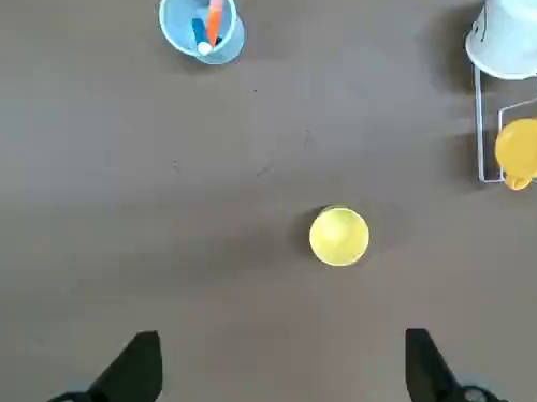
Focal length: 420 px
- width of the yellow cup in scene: 8 cm
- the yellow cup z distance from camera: 54 cm
